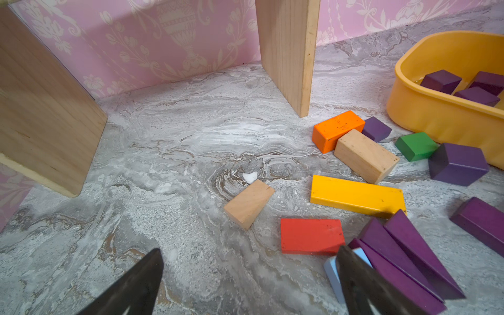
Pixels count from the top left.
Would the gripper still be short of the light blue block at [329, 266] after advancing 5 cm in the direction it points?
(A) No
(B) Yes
(A) No
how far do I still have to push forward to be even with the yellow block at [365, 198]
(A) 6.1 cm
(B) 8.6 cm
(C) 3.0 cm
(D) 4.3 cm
(B) 8.6 cm
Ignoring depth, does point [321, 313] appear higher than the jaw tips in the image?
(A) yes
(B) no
(B) no
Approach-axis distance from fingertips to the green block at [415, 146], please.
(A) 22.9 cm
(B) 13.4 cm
(B) 13.4 cm
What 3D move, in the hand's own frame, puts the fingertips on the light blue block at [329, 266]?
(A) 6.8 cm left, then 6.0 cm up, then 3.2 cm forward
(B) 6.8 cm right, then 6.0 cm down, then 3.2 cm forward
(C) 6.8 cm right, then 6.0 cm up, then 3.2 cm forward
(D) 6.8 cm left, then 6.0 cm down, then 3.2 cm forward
(B) 6.8 cm right, then 6.0 cm down, then 3.2 cm forward
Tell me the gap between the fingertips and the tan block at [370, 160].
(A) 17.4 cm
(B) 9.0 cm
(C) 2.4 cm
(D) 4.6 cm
(A) 17.4 cm
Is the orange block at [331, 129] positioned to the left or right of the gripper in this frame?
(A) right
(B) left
(A) right
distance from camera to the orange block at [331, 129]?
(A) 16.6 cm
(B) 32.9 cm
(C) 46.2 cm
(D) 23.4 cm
(D) 23.4 cm
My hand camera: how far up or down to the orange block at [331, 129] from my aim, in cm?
1.0 cm up.
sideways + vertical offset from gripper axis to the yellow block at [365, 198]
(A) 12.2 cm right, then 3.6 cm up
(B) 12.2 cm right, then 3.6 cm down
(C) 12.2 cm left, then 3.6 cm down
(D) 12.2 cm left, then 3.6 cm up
(B) 12.2 cm right, then 3.6 cm down
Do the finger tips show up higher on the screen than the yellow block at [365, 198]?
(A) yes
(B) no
(B) no
